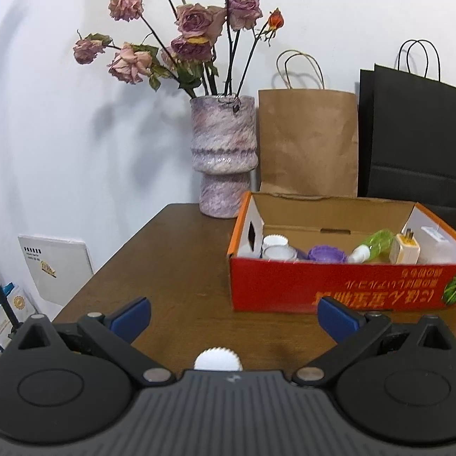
Question: Quick check: is the marbled vase too wide for fingers that open to 0.08 metres? Yes or no?
Answer: Yes.

Question: To bring the black paper bag at 414,121 to the cardboard box at 262,285, is the motion to the right or to the left in the image?
Answer: Left.

Question: What is the camera-frame offset (left/right, up/down, forward/back) of the marbled vase at 223,122 relative to the cardboard box at 262,285?
Answer: Left 0.048 metres; up 0.246 metres; forward 0.172 metres.

Question: The white ribbed cap at 218,358 stays put while the black paper bag at 414,121 is moved to it. Is that move closer to the camera or farther from the camera?
Answer: Closer.

Question: what sideways direction should the brown paper bag at 307,127 move in to be centred in the image horizontally?
Answer: Left.

Question: Which side of the image would the white ribbed cap at 218,358 move toward on its way to the black paper bag at 414,121, the left or the right?
Answer: Right.

